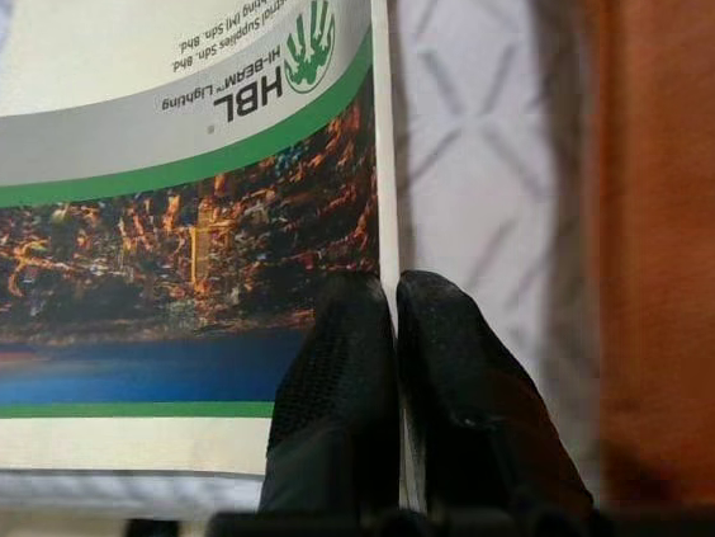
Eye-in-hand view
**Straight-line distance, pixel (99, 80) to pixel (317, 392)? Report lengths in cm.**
16.5 cm

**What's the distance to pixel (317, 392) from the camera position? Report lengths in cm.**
6.5 cm

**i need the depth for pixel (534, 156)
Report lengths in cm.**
16.2 cm

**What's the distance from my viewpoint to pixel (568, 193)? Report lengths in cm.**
15.7 cm

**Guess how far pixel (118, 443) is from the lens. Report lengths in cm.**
14.2 cm

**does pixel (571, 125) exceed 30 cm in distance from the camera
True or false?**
false

